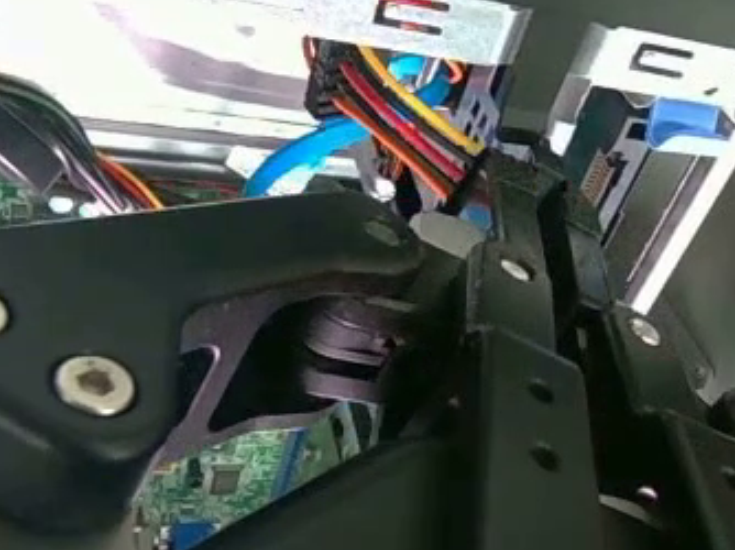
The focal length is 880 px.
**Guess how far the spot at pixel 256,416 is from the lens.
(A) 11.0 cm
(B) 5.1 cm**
A

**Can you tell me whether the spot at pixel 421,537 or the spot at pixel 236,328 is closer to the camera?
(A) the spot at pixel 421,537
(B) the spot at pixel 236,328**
A

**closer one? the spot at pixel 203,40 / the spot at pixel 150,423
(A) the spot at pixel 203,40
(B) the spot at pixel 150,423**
B

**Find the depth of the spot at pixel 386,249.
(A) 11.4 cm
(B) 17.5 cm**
A

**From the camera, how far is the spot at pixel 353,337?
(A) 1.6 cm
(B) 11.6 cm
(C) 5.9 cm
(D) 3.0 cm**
B

